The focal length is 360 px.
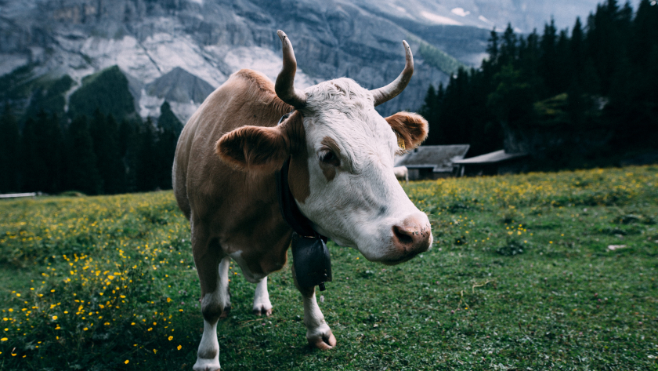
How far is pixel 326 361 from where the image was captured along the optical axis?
3.61 metres

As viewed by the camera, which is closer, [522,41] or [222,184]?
[222,184]

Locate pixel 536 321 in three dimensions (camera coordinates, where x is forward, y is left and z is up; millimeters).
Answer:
(4146, -2381, -1554)

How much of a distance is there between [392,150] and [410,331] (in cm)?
244

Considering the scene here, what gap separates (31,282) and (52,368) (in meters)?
4.31

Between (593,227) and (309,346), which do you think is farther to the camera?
(593,227)

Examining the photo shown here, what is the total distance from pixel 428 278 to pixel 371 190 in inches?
149

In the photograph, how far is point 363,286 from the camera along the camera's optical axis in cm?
554

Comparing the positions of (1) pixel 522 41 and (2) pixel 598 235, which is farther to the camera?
(1) pixel 522 41

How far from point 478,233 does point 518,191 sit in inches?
260

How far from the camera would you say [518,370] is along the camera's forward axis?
327 cm

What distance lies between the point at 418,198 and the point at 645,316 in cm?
802

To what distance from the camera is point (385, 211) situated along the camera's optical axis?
2.34m

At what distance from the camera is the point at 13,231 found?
1124 centimetres

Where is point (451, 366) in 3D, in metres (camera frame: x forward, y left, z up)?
(3.37, -1.14, -1.68)

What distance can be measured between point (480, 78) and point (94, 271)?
67805 mm

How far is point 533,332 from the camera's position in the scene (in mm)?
3898

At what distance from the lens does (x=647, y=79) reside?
38.8m

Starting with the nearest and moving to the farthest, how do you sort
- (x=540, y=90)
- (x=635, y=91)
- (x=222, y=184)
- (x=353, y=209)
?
(x=353, y=209)
(x=222, y=184)
(x=635, y=91)
(x=540, y=90)

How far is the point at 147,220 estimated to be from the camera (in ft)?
40.5

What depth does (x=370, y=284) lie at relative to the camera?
222 inches

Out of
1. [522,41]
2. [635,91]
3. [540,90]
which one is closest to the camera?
[635,91]

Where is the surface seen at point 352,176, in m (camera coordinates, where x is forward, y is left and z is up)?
(2.45, -0.16, 0.06)
